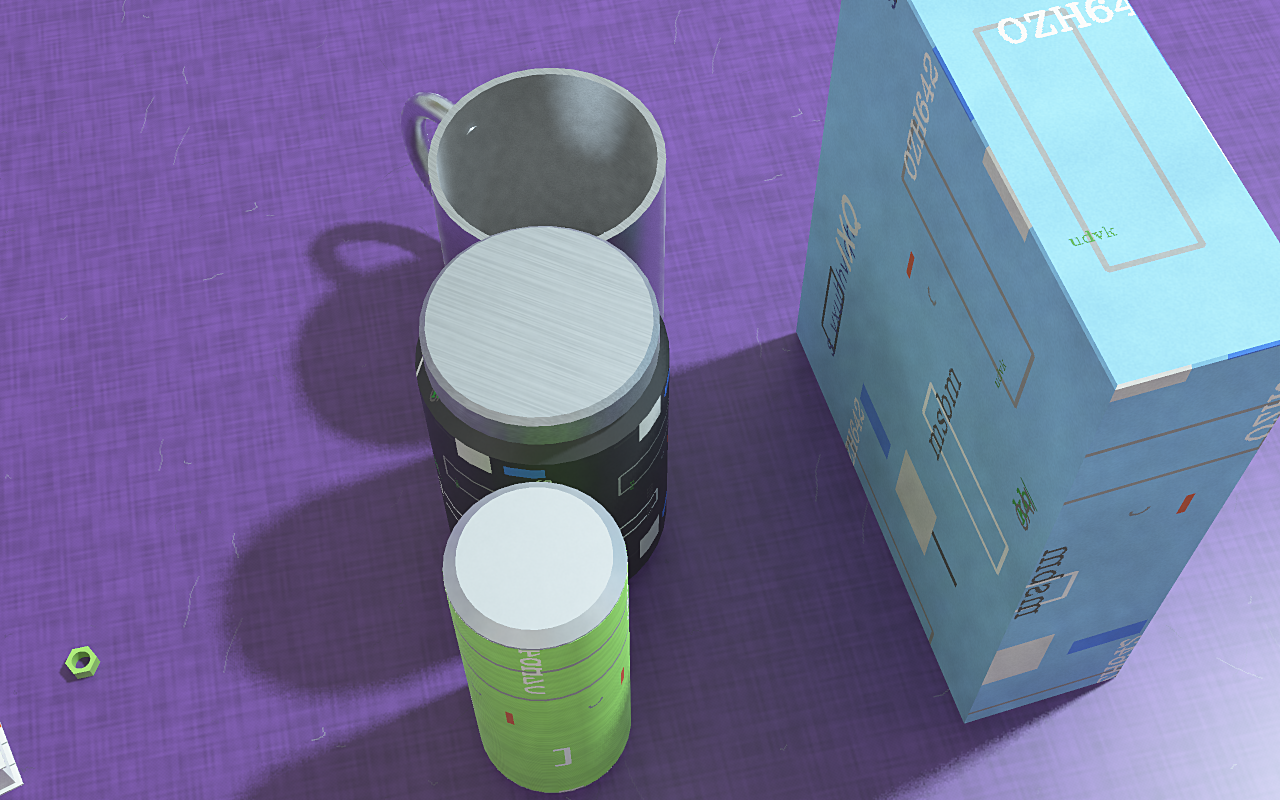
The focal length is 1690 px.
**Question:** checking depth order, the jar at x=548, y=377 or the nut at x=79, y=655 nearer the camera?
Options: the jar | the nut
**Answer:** the jar

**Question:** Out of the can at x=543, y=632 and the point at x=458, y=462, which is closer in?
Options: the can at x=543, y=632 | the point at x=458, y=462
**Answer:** the can at x=543, y=632

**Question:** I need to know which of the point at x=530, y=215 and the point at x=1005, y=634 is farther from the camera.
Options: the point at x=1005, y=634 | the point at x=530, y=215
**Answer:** the point at x=530, y=215

